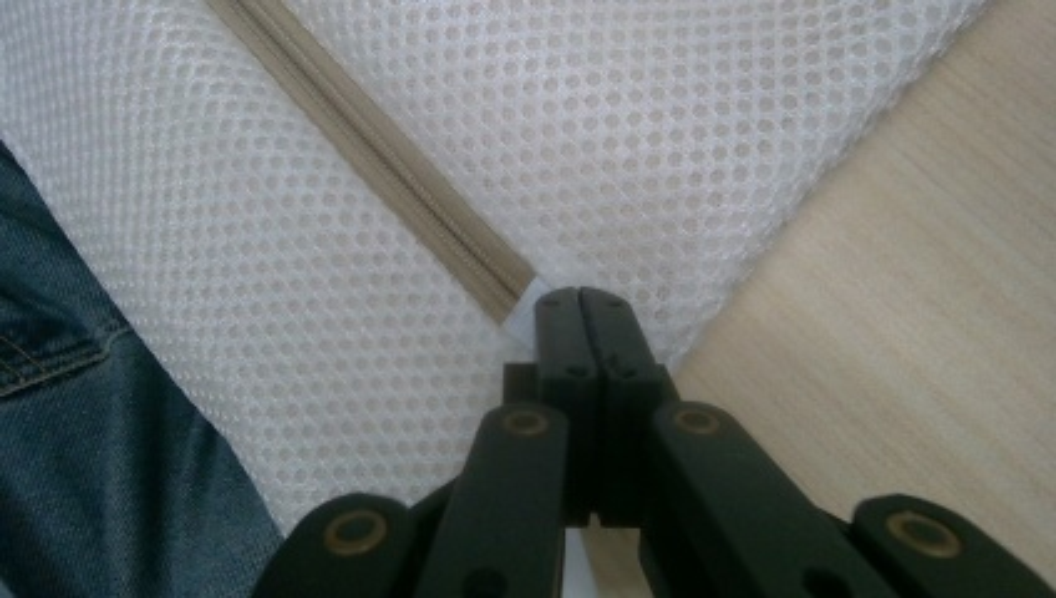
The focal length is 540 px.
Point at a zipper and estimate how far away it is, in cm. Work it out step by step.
Position in the image: (374, 150)
Endpoints: (361, 178), (405, 137)
Size in pixels = √((405 - 361)² + (178 - 137)²) = 60 px
Actual size ≈ 1.1 cm
Distance = focal length · actual size / size in pixels = 540 · 1.1 / 60 = 9.9 cm
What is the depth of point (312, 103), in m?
0.104
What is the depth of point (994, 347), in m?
0.099
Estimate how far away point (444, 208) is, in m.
0.099
